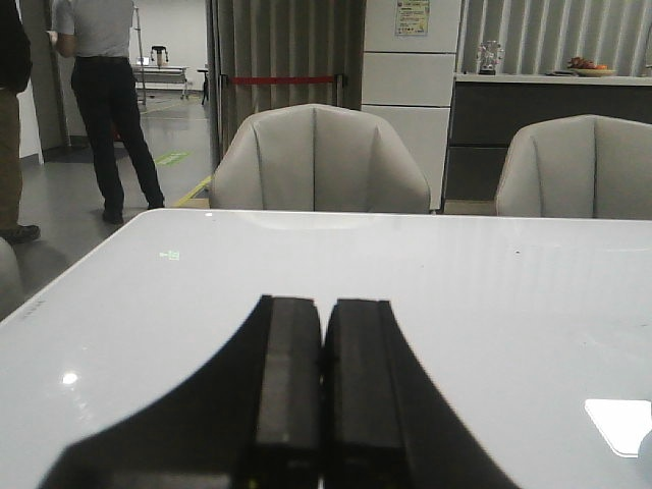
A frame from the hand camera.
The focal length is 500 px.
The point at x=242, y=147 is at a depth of 1.126m.
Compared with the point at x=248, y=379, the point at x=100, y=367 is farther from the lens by 0.373m.
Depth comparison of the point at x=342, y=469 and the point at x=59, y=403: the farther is the point at x=59, y=403.
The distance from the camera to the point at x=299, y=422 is 0.075m.
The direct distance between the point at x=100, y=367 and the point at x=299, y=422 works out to 0.441m.
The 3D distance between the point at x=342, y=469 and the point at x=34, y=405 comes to 0.424m.
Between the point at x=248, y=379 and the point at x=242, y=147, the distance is 1.076m.
